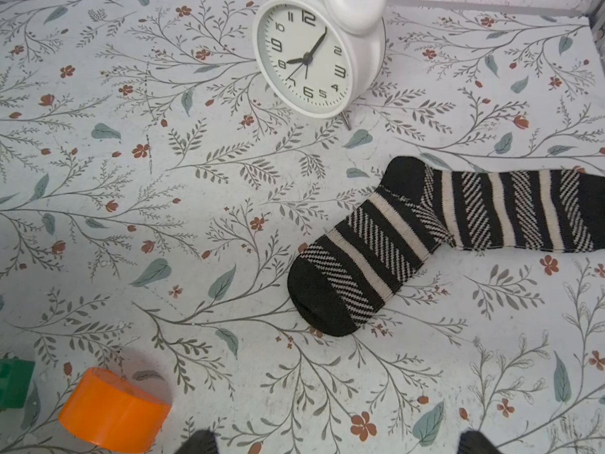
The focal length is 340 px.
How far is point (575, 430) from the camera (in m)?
0.25
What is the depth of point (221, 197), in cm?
31.7
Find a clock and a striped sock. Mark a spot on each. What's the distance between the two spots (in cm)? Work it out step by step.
Clock: at (312, 55), depth ≈ 29.3 cm
Striped sock: at (458, 232), depth ≈ 30.3 cm
Gap in the image plane ≈ 19.4 cm
Depth gap = 30.3 - 29.3 = 1.0 cm
Straight-line distance = √(gap in the image plane² + depth gap²) = √(19.4² + 1.0²) = 19.4 cm
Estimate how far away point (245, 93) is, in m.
0.36
